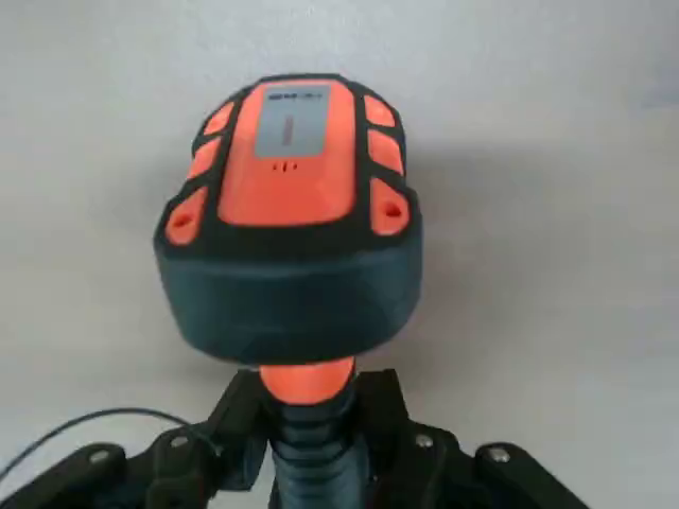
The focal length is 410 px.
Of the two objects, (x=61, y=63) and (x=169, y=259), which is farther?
(x=61, y=63)

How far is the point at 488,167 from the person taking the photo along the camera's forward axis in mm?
170

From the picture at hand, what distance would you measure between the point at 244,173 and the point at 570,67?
0.442 ft

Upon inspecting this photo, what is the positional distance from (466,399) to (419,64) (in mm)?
164

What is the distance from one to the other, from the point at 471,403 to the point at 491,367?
24mm

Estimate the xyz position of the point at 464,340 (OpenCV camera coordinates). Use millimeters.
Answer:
(60, 40, 202)

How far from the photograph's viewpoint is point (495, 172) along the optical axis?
0.562ft

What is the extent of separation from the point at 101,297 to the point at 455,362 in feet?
0.577

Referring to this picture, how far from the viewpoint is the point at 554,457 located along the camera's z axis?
0.753 feet

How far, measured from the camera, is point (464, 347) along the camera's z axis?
0.203 metres

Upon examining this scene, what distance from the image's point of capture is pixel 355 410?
0.122 meters

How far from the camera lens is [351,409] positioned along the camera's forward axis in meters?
0.121

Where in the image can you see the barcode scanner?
(292, 212)

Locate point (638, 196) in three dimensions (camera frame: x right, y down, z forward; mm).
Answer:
(127, -27, 174)

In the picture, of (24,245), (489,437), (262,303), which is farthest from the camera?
(489,437)

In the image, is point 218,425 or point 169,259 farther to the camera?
point 218,425

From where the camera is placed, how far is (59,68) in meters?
0.158

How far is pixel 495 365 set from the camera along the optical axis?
8.14 inches
